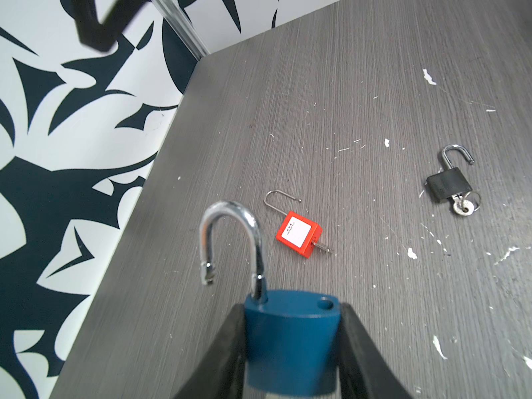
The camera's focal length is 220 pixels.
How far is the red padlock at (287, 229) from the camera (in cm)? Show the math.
Real span ≈ 4.4 cm
Edges: (276, 239), (305, 217)
Apparent span = √((305 - 276)² + (239 - 217)²) = 36 px
Depth = focal length × real span / apparent span = 220 × 4.4 / 36 = 26.9 cm
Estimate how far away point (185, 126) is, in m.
0.537
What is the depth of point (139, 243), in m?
0.418
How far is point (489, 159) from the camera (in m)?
0.240
